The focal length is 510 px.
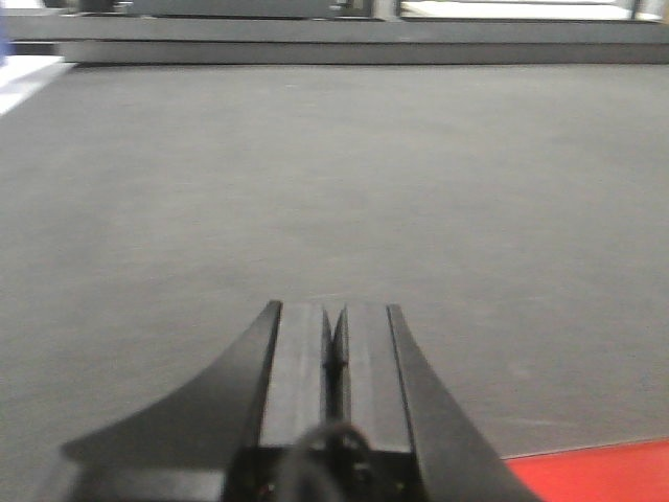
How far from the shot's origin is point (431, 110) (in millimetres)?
752

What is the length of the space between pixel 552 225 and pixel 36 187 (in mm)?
471

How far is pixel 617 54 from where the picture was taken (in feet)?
3.70

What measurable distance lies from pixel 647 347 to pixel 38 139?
63.4 centimetres

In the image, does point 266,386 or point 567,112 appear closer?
point 266,386

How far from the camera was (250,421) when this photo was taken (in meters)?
0.08

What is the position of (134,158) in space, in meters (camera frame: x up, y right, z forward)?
(0.076, -0.205, 0.564)

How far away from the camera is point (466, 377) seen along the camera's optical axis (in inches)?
11.04

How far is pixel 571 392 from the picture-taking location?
26.8 centimetres

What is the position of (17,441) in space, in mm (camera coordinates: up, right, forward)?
(-97, -138, 235)

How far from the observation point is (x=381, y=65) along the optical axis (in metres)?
1.08

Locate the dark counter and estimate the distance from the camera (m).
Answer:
[315,188], 0.503 m

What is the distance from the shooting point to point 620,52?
1128 mm

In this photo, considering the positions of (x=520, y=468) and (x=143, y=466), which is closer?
(x=143, y=466)

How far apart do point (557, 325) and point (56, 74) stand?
977 millimetres

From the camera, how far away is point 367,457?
0.07 metres

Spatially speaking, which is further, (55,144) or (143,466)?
(55,144)

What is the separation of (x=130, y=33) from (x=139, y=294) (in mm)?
826
